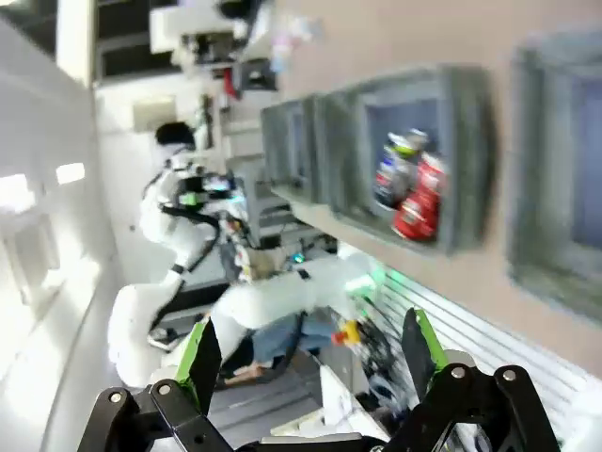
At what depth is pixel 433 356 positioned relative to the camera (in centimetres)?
10.5

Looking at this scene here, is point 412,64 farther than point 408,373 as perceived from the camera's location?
No

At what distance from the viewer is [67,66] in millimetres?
3662

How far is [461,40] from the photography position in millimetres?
332

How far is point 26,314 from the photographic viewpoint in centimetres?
191.5

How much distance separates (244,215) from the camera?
229.6cm

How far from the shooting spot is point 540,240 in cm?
27.7

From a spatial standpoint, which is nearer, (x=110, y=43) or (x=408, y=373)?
(x=408, y=373)

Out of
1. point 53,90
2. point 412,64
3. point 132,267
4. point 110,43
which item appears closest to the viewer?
point 412,64

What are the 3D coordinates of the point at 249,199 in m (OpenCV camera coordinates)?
(-0.313, -0.219, 2.179)

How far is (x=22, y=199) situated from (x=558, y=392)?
328.4cm

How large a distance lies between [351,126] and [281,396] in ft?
14.69

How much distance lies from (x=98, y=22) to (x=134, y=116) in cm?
169.9

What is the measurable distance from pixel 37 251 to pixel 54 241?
0.42 m

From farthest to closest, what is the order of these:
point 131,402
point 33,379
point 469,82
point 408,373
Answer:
1. point 33,379
2. point 408,373
3. point 469,82
4. point 131,402

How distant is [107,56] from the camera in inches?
159.54

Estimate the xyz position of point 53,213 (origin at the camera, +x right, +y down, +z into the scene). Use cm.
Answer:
(-243.3, -20.0, 279.0)

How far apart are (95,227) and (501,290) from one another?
15.608 feet

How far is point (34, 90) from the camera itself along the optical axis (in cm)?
240.9

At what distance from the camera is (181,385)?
97 millimetres

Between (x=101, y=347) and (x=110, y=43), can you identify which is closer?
(x=101, y=347)

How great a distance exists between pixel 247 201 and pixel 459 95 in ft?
6.37

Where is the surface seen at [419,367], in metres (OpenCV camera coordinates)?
(0.044, 0.049, 0.115)
